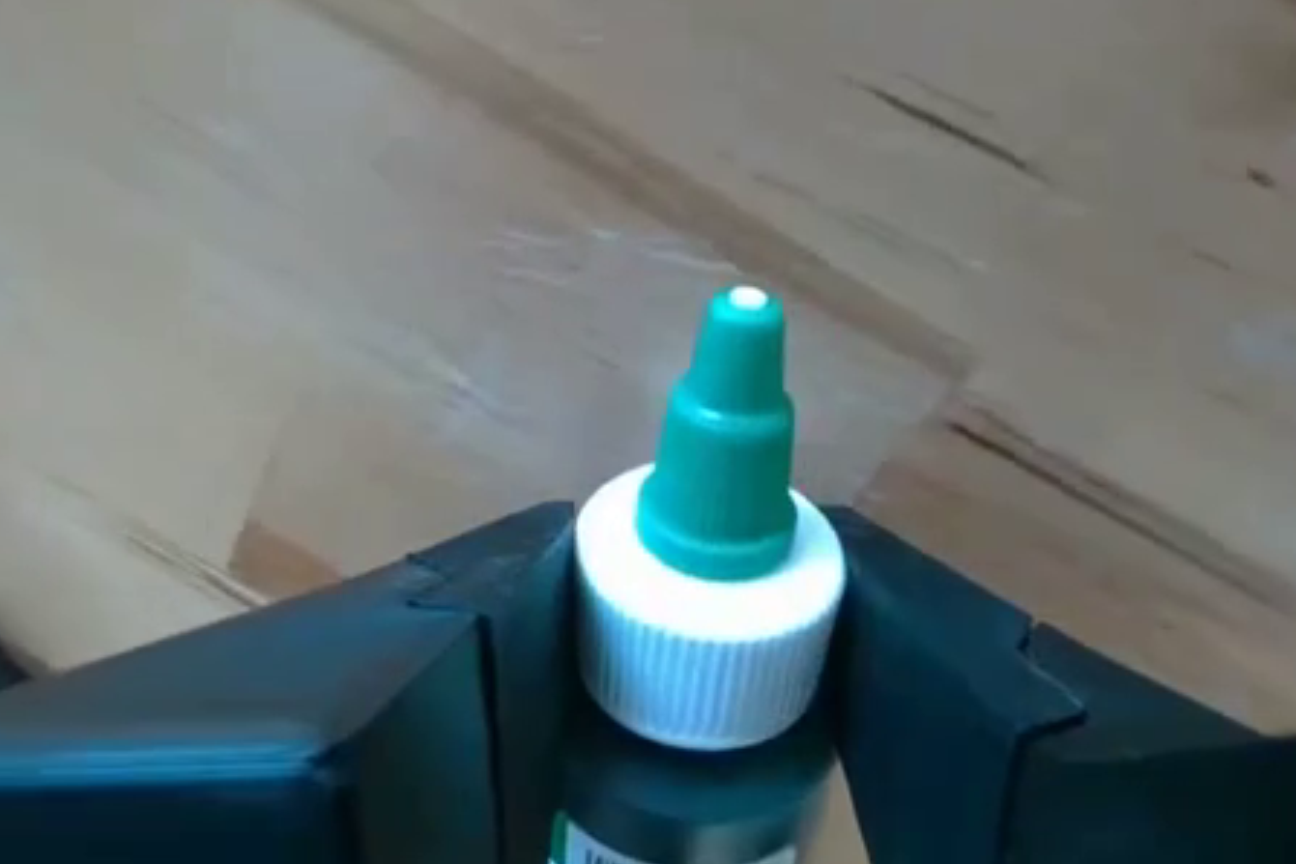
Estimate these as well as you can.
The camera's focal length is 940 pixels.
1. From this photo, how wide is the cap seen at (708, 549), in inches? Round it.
1 in
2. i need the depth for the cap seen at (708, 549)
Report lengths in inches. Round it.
3 in
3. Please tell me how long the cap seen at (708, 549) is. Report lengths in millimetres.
39 mm
